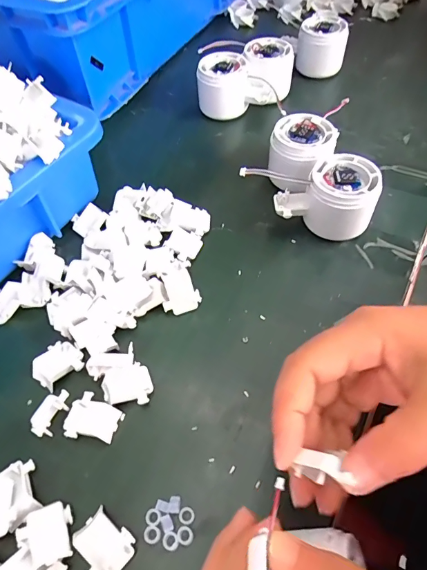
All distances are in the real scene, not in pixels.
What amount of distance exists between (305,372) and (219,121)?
0.358 m

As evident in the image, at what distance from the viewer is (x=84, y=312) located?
29.5 centimetres

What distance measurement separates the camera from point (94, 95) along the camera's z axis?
421mm

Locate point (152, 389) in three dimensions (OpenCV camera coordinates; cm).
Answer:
(-4.2, 7.3, 27.1)

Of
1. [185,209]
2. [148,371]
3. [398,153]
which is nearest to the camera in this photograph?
[148,371]

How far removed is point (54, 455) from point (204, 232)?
0.208 meters

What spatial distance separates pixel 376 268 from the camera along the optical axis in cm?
32.6

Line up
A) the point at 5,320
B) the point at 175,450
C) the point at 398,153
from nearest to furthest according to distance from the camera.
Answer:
the point at 175,450, the point at 5,320, the point at 398,153

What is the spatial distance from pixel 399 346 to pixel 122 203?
0.274 m

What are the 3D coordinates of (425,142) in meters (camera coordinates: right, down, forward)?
(0.227, -0.152, 0.417)

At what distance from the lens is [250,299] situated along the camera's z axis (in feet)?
1.036

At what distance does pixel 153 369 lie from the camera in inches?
11.05

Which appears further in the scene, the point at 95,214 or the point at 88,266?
the point at 95,214

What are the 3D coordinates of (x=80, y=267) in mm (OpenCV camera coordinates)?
(-111, -15, 325)

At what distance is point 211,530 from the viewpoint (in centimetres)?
22.6

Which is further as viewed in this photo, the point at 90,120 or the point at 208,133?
the point at 208,133

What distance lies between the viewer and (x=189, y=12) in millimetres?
531

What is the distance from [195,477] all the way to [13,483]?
11.1cm

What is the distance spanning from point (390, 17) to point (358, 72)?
0.606 ft

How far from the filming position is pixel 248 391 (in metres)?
0.272

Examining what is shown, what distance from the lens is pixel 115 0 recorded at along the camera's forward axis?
1.307 ft

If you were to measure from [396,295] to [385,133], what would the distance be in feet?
0.741

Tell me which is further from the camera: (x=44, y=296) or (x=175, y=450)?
(x=44, y=296)
